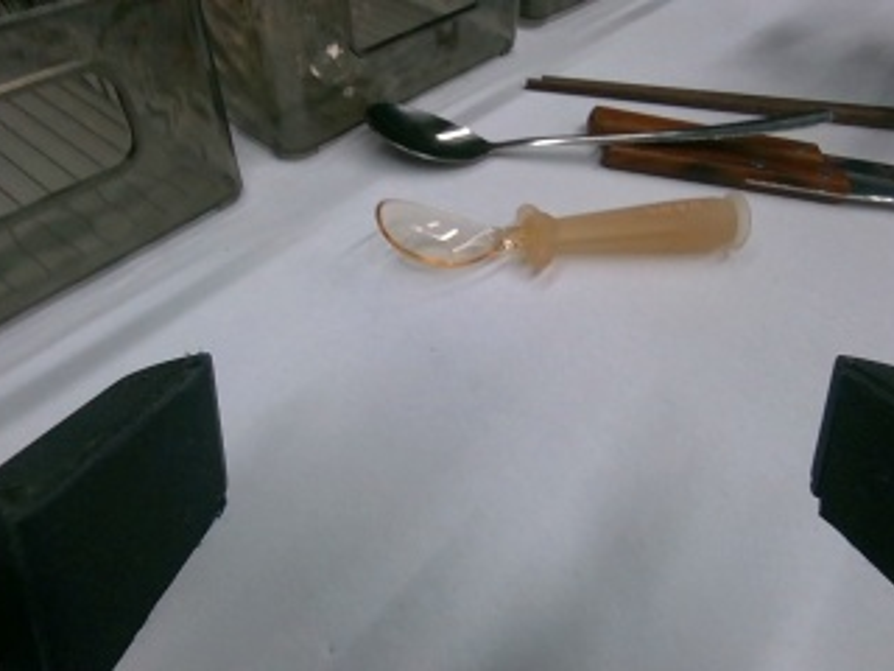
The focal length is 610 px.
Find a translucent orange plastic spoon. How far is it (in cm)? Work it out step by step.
Pixel: (699, 225)
Endpoints: (384, 236), (747, 230)
Size in pixels = √((747 - 384)² + (236 - 230)²) = 363 px
Actual size ≈ 13.0 cm
Distance = focal length × actual size / size in pixels = 610 × 13.0 / 363 = 21.8 cm
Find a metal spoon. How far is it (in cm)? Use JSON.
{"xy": [417, 132], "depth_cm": 23.4}
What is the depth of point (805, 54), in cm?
33.9
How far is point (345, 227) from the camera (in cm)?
21.6
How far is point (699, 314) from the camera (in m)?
0.20
